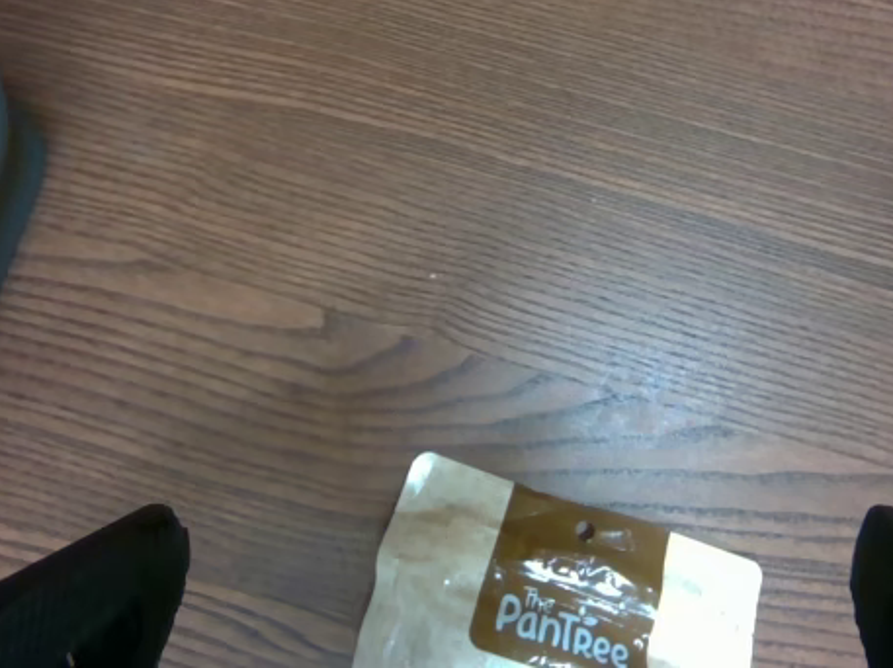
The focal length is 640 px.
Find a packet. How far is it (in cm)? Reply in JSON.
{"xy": [532, 579], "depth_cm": 24.9}
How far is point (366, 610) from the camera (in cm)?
26.3
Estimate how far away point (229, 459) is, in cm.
26.9
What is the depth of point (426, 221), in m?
0.29
